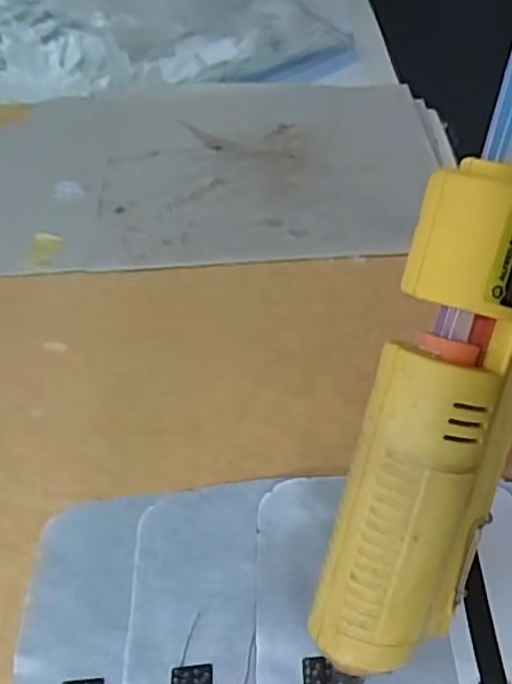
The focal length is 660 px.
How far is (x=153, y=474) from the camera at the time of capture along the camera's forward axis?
1.058 ft

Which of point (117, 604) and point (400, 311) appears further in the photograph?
point (400, 311)

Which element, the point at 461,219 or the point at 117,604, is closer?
the point at 461,219

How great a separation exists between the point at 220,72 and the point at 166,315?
0.34m

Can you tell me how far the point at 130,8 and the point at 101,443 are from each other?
421mm

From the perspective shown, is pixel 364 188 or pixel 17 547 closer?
pixel 17 547

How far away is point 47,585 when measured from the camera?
286 mm

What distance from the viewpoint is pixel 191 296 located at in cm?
40.5

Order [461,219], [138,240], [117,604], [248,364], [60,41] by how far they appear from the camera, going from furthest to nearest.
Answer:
[60,41], [138,240], [248,364], [117,604], [461,219]

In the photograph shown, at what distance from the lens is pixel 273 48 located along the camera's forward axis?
691 mm

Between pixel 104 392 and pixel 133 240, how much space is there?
114 mm

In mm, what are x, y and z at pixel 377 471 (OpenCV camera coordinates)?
(38, 41, 197)

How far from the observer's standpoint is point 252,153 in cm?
49.6

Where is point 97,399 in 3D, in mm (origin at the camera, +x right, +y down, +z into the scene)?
(-80, 33, 358)

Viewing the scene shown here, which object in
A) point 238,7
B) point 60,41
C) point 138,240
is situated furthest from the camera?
point 238,7

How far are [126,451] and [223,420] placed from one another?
0.05m

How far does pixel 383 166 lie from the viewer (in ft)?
1.57

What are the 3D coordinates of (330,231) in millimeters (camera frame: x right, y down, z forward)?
(49, -66, 433)

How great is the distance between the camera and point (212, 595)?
0.892 feet

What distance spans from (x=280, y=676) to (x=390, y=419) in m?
0.12

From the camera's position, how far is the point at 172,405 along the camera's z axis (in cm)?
35.0

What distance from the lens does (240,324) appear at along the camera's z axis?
38.8 centimetres

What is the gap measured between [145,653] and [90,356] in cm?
17.4
